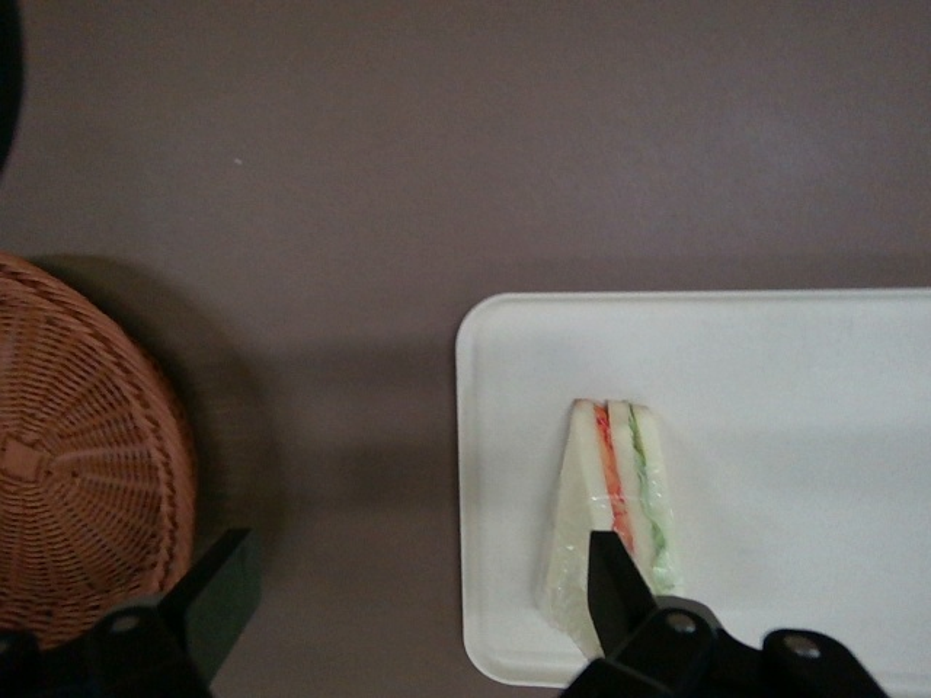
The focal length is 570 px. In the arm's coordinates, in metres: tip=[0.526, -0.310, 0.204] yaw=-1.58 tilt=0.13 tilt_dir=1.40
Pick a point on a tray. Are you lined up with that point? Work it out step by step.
Tray: pixel (816, 378)
Where the gripper would land: (487, 394)
Gap right in the picture ≈ 0.196 m
Gap up in the picture ≈ 0.012 m
Picture right, in the arm's axes = (cos(yaw), sin(yaw)) = (cos(-1.58), sin(-1.58)) = (-0.009, -1.000)
Picture up, in the arm's axes = (-sin(yaw), cos(yaw)) = (1.000, -0.009)
Move = gap right × picture right + gap up × picture up = 0.196 × (-0.009, -1.000) + 0.012 × (1.000, -0.009) = (0.010, -0.196) m
Goal = tip + move = (0.526, -0.310) + (0.010, -0.196) = (0.536, -0.506) m
Length of the move = √(0.010² + (-0.196)²) = 0.196 m
Lined up (within 0.02 m)? 0.196 ≥ 0.02, so no
